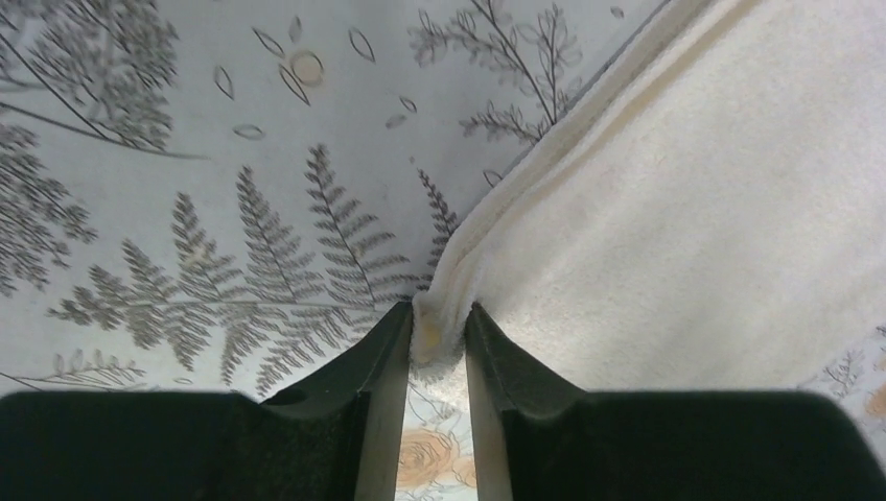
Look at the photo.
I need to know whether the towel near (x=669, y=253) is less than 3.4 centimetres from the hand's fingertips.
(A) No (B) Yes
A
